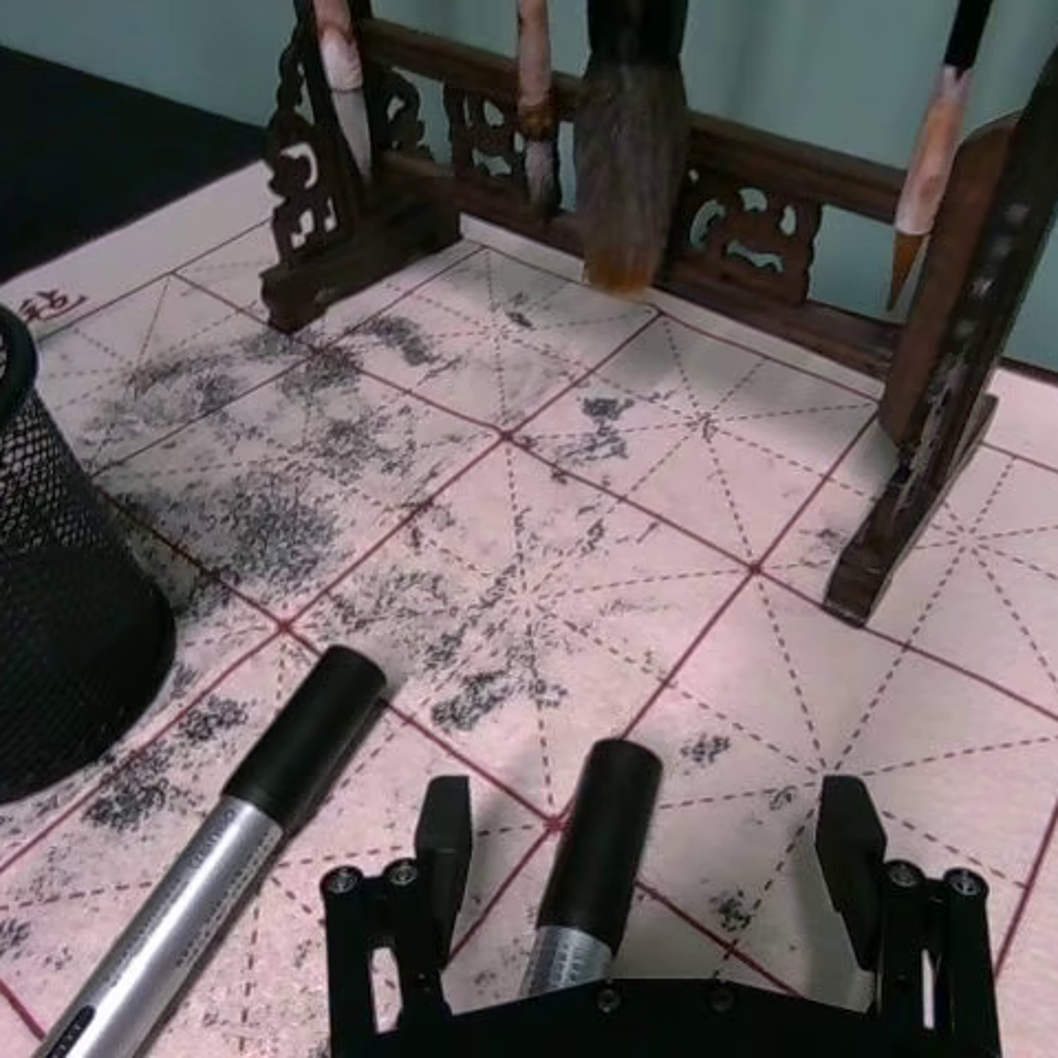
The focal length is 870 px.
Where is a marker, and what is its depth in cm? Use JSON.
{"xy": [285, 776], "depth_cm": 20.5}
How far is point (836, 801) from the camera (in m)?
0.15
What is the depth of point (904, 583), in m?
0.27
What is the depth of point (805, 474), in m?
0.30
